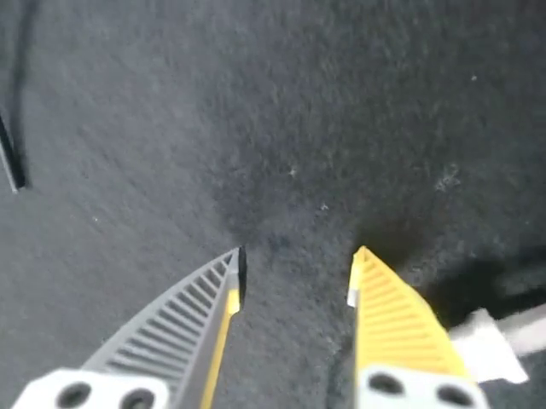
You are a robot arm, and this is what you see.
* **farther from camera (the surface at x=132, y=184 vs the surface at x=519, y=48):** The surface at x=132, y=184.
* **Euclidean the surface at x=229, y=248–the surface at x=356, y=115:** 2.3 in.
* **the surface at x=519, y=48 / the surface at x=310, y=267 distance:** 3.2 in.
* **depth to the surface at x=166, y=353:** 3.3 in.
* **range delta the surface at x=229, y=248 minus the surface at x=356, y=115:** 1.0 in.
* **depth of the surface at x=310, y=267:** 4.9 in.
* **measured depth of the surface at x=244, y=72:** 4.3 in.
